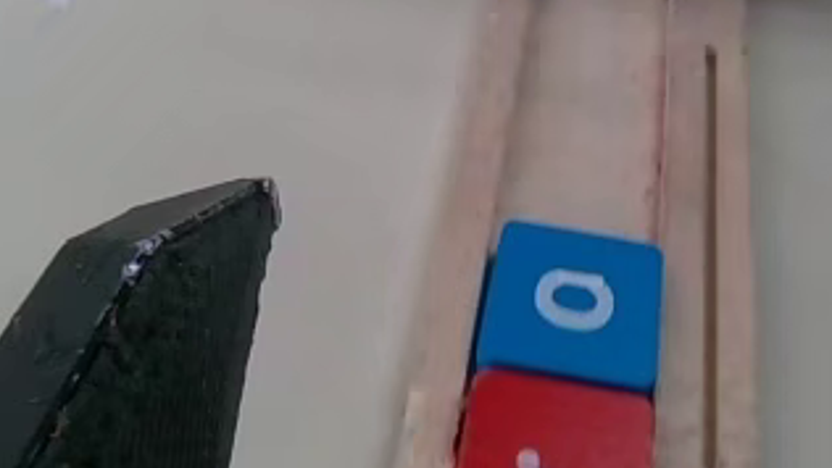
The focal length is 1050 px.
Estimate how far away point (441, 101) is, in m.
0.219
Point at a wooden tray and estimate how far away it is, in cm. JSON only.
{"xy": [606, 85], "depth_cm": 22.9}
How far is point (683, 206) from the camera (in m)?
0.208
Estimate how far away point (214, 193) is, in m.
0.092
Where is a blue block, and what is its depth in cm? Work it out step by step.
Location: (572, 308)
Edges: (488, 294), (660, 317)
Size in pixels = sqrt((660 - 488)**2 + (317 - 294)**2) = 174 px
Actual size ~ 3.1 cm
Depth = focal length * actual size / size in pixels = 1050 * 3.1 / 174 = 18.7 cm
